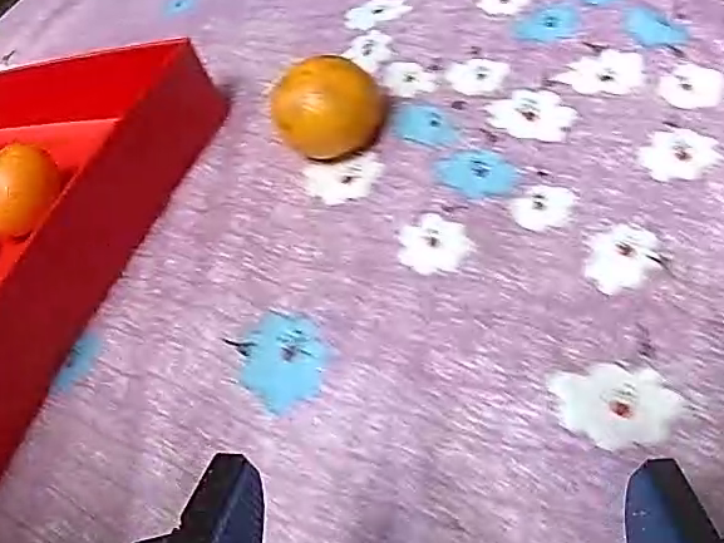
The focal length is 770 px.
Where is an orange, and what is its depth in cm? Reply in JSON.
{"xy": [329, 108], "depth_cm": 22.2}
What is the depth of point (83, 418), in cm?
19.7
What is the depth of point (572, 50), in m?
0.240
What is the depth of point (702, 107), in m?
0.207
